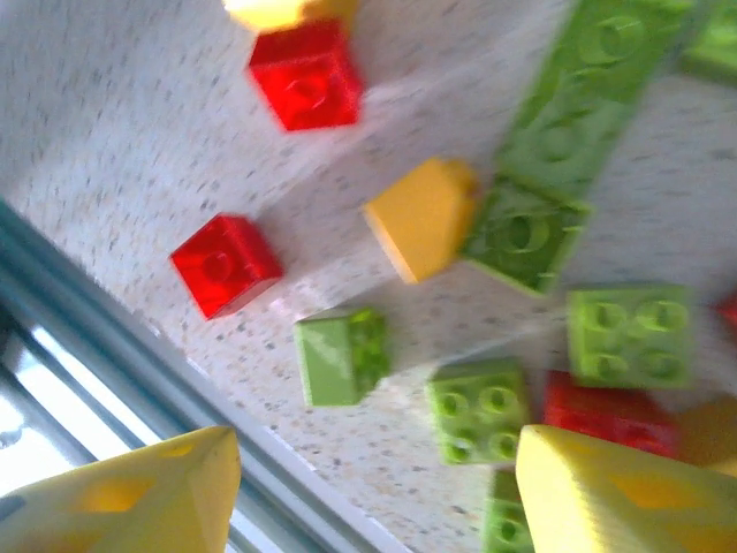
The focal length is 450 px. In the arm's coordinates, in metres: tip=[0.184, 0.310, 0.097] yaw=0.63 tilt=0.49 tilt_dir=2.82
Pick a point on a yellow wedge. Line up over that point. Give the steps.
Yellow wedge: pixel (420, 217)
Spot straight below the gripper: (443, 355)
Gap right in the image ≈ -0.001 m
Gap up in the image ≈ 0.051 m
Image right, in the arm's axes = (cos(yaw), sin(yaw)) = (cos(0.63), sin(0.63)) = (0.808, 0.589)
Image up, in the arm's axes = (-sin(yaw), cos(yaw)) = (-0.589, 0.808)
Move = gap right × image right + gap up × image up = -0.001 × (0.808, 0.589) + 0.051 × (-0.589, 0.808) = (-0.031, 0.041) m
Goal = tip + move = (0.184, 0.310) + (-0.031, 0.041) = (0.153, 0.351) m
Length of the move = √((-0.031)² + 0.041²) = 0.051 m
Lined up before moving (within 0.02 m)? 0.051 ≥ 0.02, so no
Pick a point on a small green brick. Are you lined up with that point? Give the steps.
Small green brick: pixel (340, 357)
Spot straight below the gripper: (443, 355)
Gap right in the image ≈ -0.030 m
Gap up in the image ≈ 0.005 m
Image right, in the arm's axes = (cos(yaw), sin(yaw)) = (cos(0.63), sin(0.63)) = (0.808, 0.589)
Image up, in the arm's axes = (-sin(yaw), cos(yaw)) = (-0.589, 0.808)
Move = gap right × image right + gap up × image up = -0.030 × (0.808, 0.589) + 0.005 × (-0.589, 0.808) = (-0.027, -0.014) m
Goal = tip + move = (0.184, 0.310) + (-0.027, -0.014) = (0.157, 0.296) m
Length of the move = √((-0.027)² + (-0.014)²) = 0.030 m
Lined up (within 0.02 m)? 0.030 ≥ 0.02, so no
